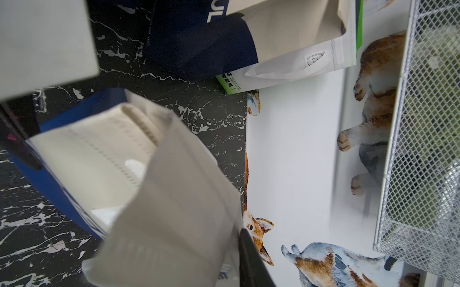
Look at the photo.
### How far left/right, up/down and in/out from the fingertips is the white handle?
15.4 cm to the right, 8.2 cm up, 22.5 cm forward

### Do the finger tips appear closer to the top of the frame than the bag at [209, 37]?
no

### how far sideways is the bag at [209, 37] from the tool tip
1.9 cm to the left

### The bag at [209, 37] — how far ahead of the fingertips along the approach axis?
about 17.4 cm

